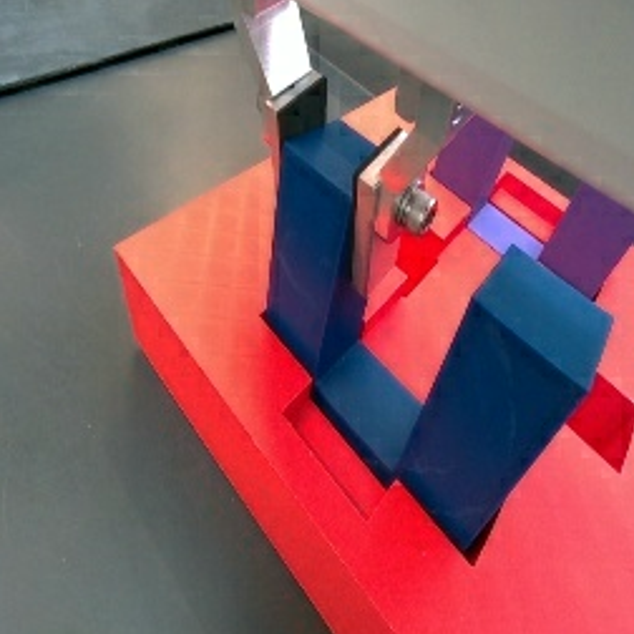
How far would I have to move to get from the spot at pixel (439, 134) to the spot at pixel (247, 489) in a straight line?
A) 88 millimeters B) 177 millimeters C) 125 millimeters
C
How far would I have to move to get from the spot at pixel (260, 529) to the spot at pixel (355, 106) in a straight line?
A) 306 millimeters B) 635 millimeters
A
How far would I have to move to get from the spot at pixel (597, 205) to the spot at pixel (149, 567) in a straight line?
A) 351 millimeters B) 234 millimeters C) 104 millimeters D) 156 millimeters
B
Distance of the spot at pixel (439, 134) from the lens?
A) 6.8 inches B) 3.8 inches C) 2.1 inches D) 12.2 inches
B
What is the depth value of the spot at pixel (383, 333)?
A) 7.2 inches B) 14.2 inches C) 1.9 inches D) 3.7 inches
A
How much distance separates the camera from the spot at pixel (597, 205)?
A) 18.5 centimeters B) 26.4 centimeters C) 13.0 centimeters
A
